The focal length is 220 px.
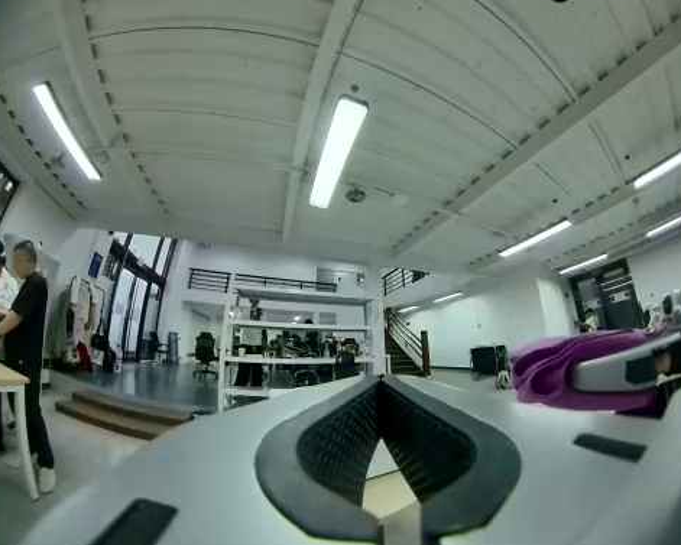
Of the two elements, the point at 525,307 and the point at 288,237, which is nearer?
the point at 288,237

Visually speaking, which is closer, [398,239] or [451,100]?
[451,100]

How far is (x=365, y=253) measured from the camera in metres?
3.794

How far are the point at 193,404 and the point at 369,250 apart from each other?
3841 mm

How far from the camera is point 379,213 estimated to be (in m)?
2.887

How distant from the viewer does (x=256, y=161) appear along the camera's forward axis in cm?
200.9

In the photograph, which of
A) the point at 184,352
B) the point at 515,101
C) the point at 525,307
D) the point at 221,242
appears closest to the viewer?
the point at 515,101

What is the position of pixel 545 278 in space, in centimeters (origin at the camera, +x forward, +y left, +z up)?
(402.0, -508.0, -15.3)

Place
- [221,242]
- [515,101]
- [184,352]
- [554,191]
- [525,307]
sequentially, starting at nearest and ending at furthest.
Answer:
[515,101], [554,191], [221,242], [525,307], [184,352]

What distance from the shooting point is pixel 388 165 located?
2.066 m

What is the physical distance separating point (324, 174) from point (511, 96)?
1.677 metres

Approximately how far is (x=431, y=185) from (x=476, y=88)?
3.906 feet

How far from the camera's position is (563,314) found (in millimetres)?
3930

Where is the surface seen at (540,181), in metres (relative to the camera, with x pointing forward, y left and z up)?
(1.858, -2.364, 1.132)

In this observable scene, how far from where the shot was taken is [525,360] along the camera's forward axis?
0.158m

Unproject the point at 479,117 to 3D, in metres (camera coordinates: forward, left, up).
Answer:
(1.369, -1.118, 1.326)

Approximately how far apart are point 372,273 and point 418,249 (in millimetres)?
1028

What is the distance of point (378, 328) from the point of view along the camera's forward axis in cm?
311.1

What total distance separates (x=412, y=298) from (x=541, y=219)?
445.5 cm

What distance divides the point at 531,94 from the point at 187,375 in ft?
25.035

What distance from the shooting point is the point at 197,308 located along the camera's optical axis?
8.132 metres

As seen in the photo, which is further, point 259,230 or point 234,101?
point 259,230

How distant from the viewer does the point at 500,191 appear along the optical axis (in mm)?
2169
